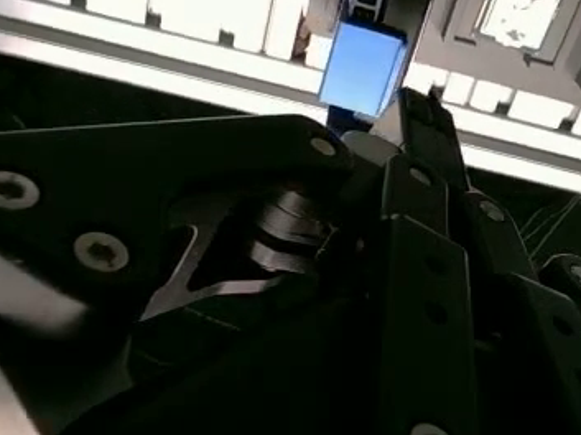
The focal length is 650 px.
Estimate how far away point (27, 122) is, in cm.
130.1
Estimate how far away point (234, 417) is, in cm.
6.7
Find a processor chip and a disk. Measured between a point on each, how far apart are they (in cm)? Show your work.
Processor chip: pixel (517, 9), depth ~ 32.3 cm
Disk: pixel (366, 66), depth ~ 19.2 cm
Difference in the image plane ~ 9.1 cm
Depth difference = 32.3 - 19.2 = 13.1 cm
Total distance = sqrt(difference in the image plane**2 + depth difference**2) = sqrt(9.1**2 + 13.1**2) = 16.0 cm
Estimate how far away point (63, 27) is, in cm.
35.0
